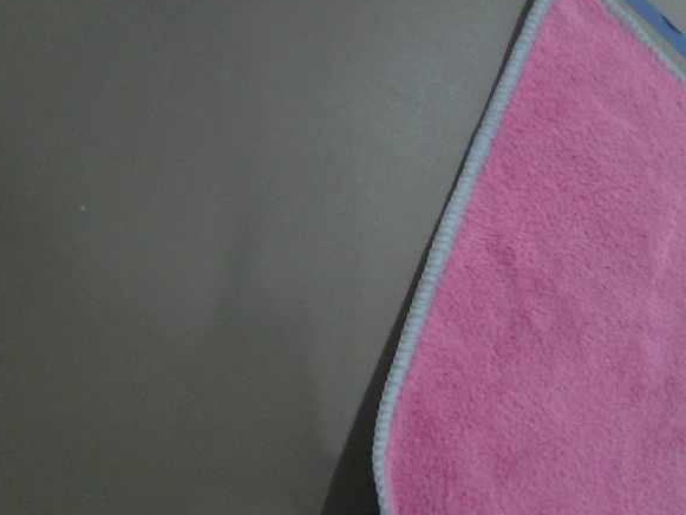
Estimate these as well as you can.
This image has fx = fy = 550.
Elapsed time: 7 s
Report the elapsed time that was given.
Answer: The elapsed time is 7 s.
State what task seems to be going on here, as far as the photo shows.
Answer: It may involve handling or folding a cloth, but no action is clearly visible.
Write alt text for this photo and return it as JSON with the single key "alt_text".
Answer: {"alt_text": "A pink cloth with pale grey stitched edges on a plain grey-brown surface"}
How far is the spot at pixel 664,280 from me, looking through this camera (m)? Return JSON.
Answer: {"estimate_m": 0.228}
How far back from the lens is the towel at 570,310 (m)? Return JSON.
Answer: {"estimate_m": 0.205}
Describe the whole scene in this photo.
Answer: A pink, fuzzy cloth with light grey stitched edging covers the right side of the view. It lies over a plain, dull grey-brown surface that fills the left side. A small bit of blue shows in the top right corner, and the lighting is dim.
